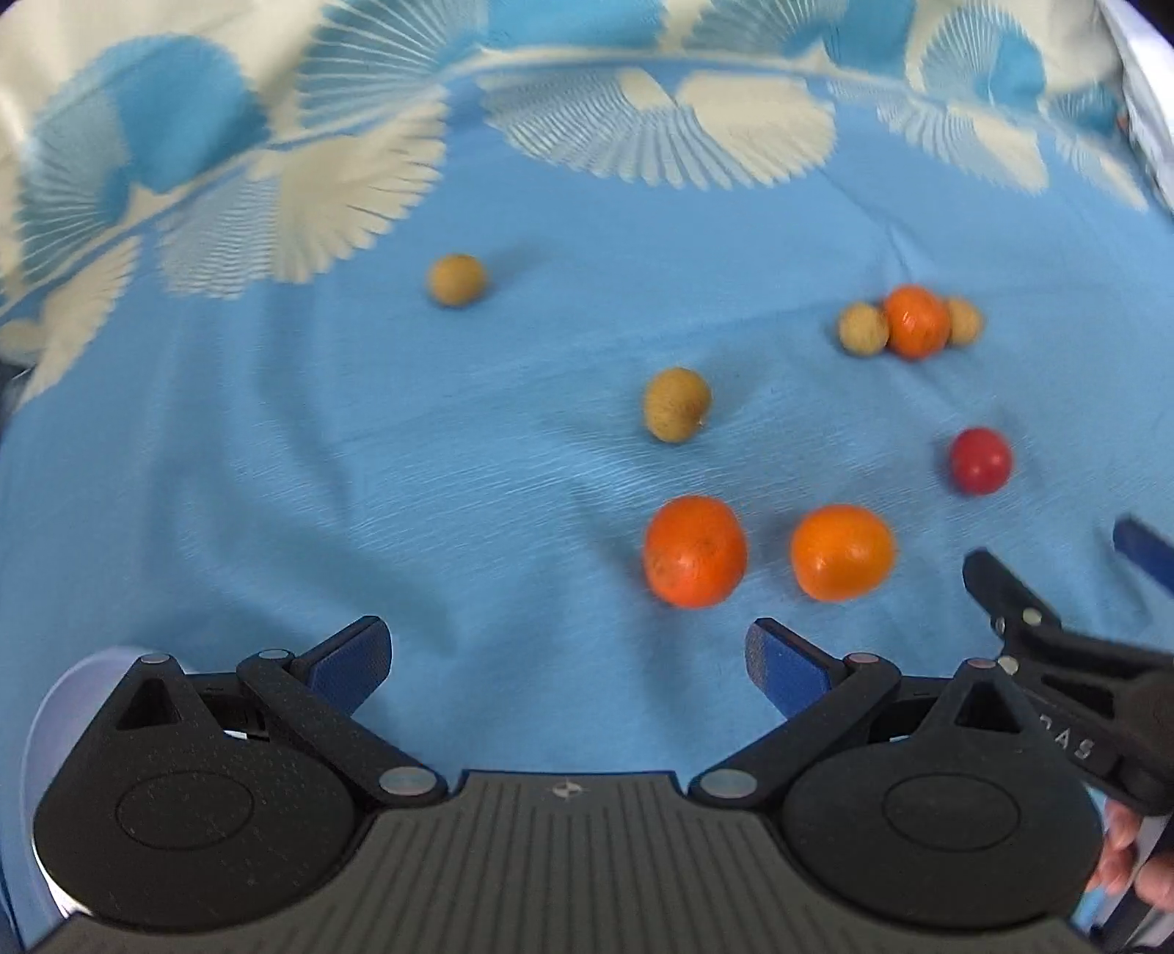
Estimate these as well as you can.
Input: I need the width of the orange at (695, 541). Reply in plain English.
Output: roughly 3.3 cm
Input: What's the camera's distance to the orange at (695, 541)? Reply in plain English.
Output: Around 16.6 cm.
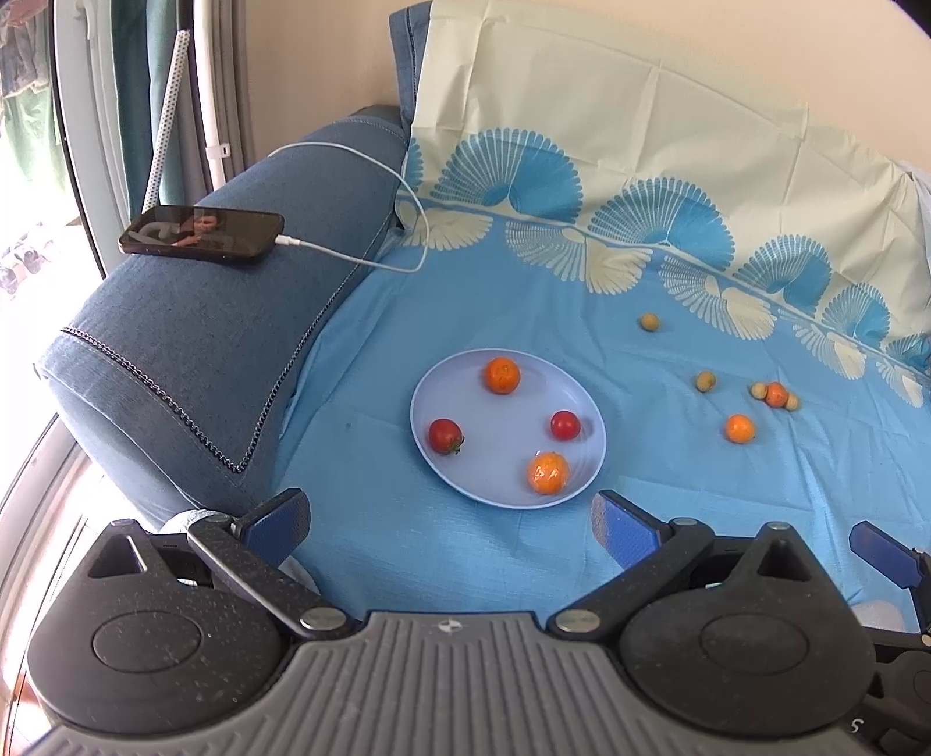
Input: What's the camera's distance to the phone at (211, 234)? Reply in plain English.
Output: Around 32.7 cm.
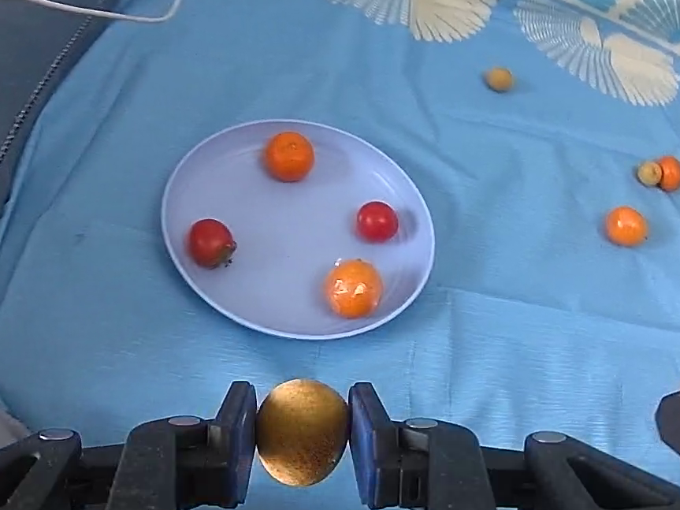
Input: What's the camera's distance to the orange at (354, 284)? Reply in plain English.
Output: Around 37.4 cm.
